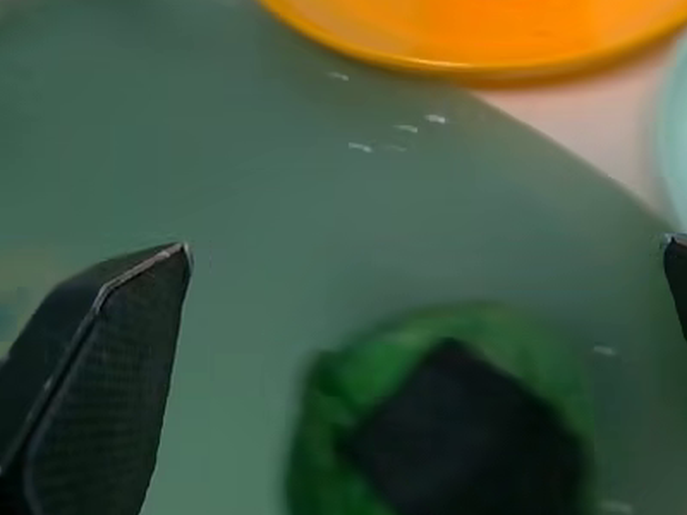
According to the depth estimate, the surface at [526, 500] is 13 cm from the camera.
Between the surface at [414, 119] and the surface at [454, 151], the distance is 2 cm.
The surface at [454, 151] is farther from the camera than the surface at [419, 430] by 10 cm.
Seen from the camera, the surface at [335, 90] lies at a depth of 25 cm.
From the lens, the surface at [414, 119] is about 23 cm away.
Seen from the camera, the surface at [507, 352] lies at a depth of 13 cm.
